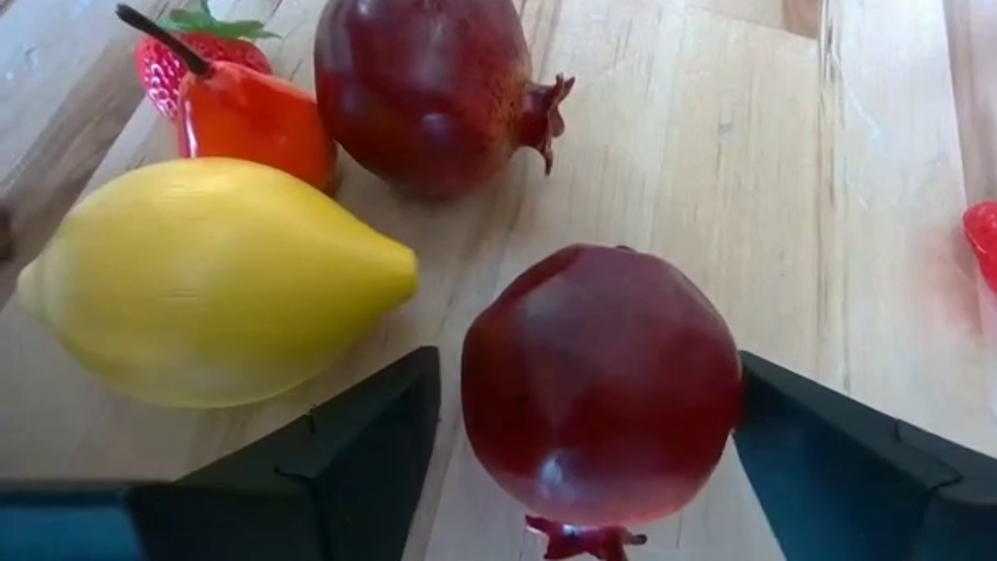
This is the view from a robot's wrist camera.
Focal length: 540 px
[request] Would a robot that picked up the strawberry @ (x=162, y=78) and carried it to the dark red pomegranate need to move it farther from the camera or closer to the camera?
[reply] Closer
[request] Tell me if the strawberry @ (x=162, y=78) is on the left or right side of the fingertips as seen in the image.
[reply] Left
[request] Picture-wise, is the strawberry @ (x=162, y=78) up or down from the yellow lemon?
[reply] Up
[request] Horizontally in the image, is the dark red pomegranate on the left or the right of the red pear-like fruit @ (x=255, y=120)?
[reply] Right
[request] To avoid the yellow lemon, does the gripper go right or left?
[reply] Right
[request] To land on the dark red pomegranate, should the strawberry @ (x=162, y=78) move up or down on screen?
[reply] Down
